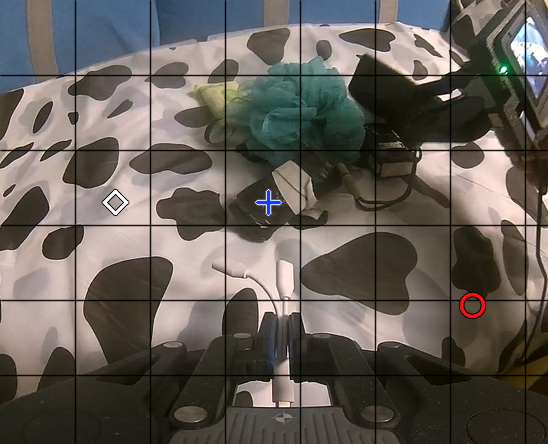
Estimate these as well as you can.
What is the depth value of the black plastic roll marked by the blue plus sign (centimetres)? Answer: 26
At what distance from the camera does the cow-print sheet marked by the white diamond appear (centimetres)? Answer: 27
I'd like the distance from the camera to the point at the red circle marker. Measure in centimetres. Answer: 24
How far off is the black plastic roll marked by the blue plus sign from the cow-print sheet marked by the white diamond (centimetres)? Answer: 15
